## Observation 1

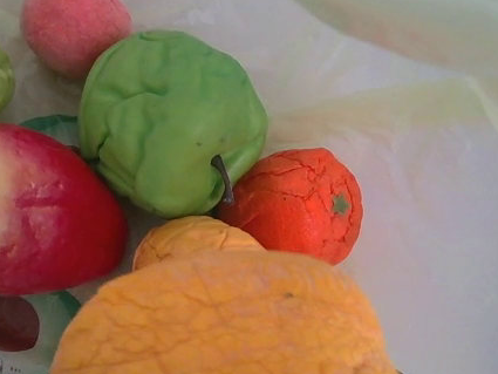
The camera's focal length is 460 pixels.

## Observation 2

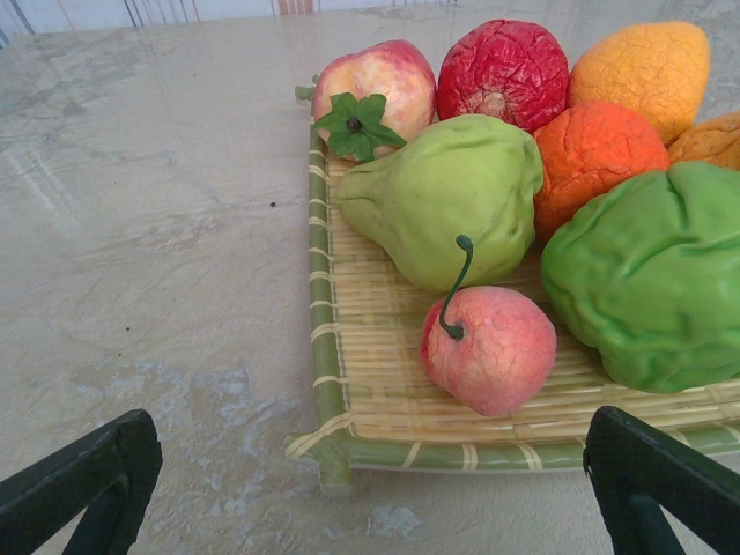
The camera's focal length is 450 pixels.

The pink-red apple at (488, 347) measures 4 cm across.
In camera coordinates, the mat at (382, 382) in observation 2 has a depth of 16 cm.
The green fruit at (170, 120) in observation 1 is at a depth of 16 cm.
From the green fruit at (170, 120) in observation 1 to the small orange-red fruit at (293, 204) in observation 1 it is 6 cm.
